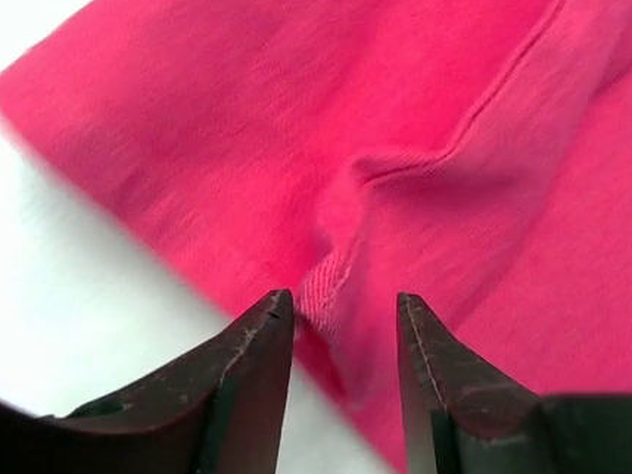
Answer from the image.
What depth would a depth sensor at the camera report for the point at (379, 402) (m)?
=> roughly 0.204m
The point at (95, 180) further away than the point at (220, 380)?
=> yes
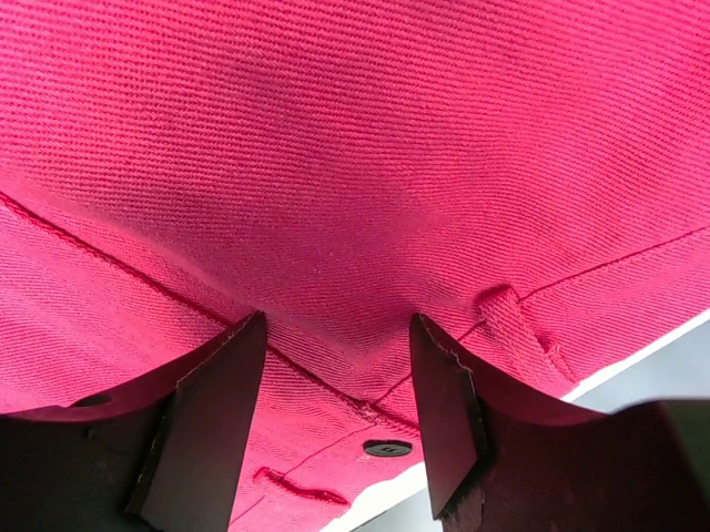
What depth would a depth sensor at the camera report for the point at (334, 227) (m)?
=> roughly 0.126m
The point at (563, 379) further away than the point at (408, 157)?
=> yes
